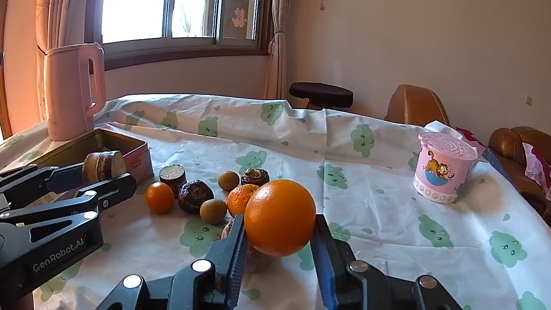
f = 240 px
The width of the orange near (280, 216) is 1.3 in.
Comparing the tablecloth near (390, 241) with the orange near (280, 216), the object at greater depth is the tablecloth.
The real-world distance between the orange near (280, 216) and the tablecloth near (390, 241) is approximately 7.4 in.
